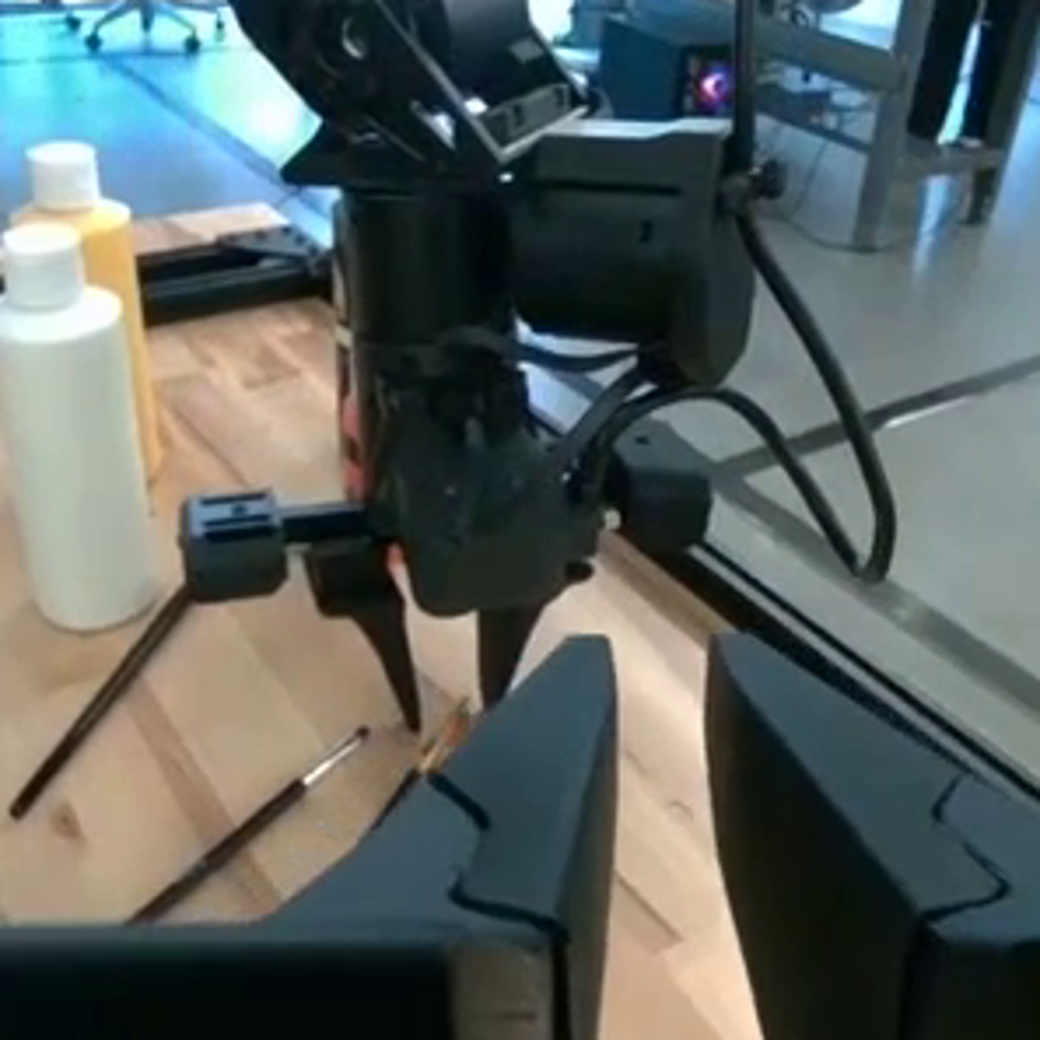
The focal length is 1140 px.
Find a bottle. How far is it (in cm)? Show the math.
Pixel: (57, 348)
Endpoints: (6, 437), (130, 414)
Apparent size = √((130 - 6)² + (437 - 414)²) = 126 px
True size ≈ 4.5 cm
Distance = focal length · true size / apparent size = 1140 · 4.5 / 126 = 40.7 cm
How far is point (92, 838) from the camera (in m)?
0.385
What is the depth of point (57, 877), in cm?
37.0
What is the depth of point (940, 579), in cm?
202.4
